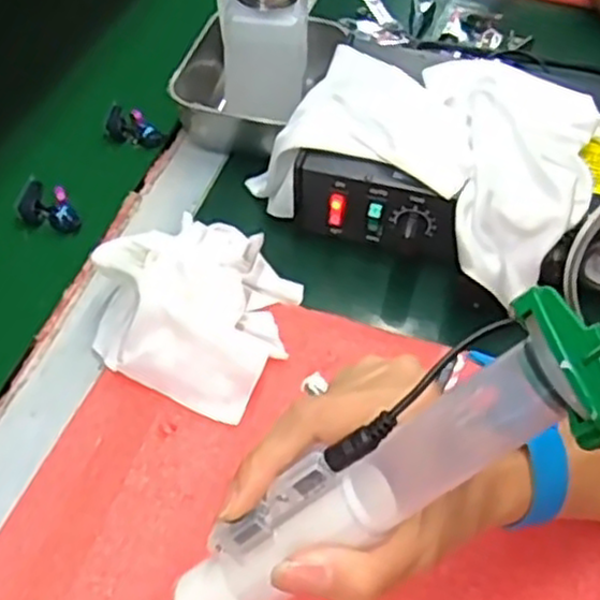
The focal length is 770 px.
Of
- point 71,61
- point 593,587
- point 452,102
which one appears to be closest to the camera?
point 593,587

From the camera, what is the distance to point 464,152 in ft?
1.451

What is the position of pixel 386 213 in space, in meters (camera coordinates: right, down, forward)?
(0.052, -0.052, 0.454)

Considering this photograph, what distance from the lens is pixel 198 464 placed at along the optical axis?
0.383 metres

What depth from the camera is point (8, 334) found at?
0.845 meters

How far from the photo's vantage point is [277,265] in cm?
50.6

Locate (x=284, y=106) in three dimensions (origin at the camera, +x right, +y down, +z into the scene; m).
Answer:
(-0.010, -0.128, 0.509)

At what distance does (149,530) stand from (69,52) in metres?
0.559

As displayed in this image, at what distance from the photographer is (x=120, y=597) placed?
13.62 inches

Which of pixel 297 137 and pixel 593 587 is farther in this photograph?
pixel 297 137

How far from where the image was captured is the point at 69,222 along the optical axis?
1.602 feet

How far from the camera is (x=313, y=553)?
0.247 meters

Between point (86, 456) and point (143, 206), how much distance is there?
0.182 metres

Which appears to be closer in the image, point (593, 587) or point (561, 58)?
point (593, 587)

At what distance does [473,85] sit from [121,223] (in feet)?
0.787

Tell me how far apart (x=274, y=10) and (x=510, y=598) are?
348 mm

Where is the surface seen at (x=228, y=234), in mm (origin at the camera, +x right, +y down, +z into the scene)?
(-39, -37, 438)

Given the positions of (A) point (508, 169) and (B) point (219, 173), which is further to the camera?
(B) point (219, 173)

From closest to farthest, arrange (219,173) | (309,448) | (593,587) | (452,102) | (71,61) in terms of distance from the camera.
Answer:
(309,448), (593,587), (452,102), (219,173), (71,61)

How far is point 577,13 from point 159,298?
0.522 metres

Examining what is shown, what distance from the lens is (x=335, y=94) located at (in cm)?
48.1

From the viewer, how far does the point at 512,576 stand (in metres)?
0.348
